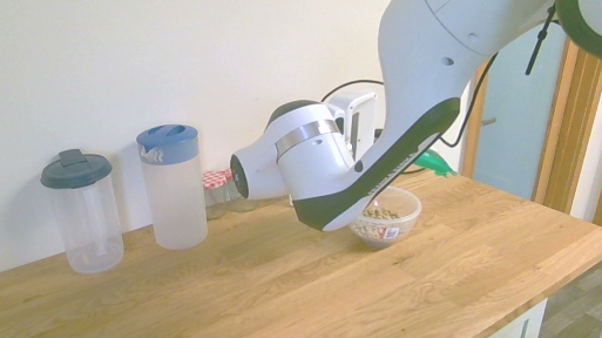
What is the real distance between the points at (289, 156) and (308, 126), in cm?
4.7
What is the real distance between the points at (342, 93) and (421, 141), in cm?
28.0
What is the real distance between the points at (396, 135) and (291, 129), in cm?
15.3
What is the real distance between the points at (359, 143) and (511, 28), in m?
0.373
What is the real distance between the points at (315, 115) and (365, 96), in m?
0.162
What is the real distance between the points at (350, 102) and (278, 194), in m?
0.181
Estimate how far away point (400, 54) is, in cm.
45.4
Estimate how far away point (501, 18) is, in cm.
39.5
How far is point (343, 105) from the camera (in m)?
0.721
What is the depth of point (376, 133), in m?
0.788
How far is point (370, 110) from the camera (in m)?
0.752
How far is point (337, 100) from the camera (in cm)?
73.5
